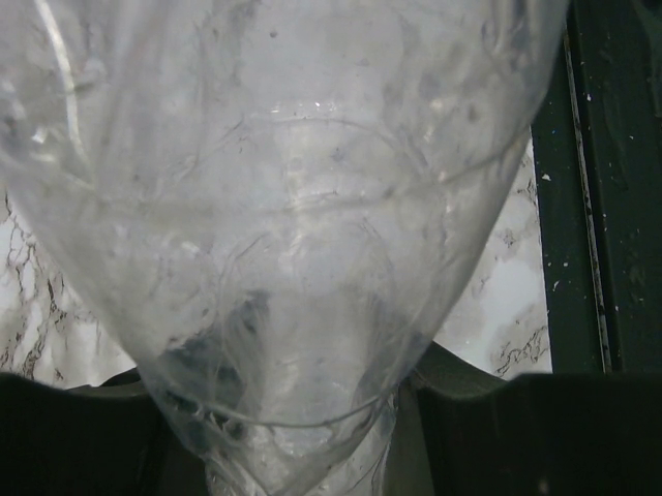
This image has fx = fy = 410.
Operator: camera to the spot at 533,254 distance pls
Robot: 9.5 inches
Operator: Checking: how far is the spot at 545,206 from my camera right now?
Robot: 10.0 inches
Operator: How far back from the lens is the spot at 516,329?
Robot: 9.2 inches
Operator: How far away does the spot at 634,331 sit from the point where this was shot?
Robot: 9.1 inches
Operator: which one closer to camera, the spot at 600,52 or the spot at 573,428?
Robot: the spot at 573,428
Operator: what is distance of the spot at 601,53 to the camera
Robot: 10.6 inches
Operator: Work out how far the spot at 545,206 is from the spot at 516,329.
Robot: 3.2 inches
Operator: Measure the straight-line distance from the spot at 600,52 to the spot at 634,331.
Robot: 7.3 inches
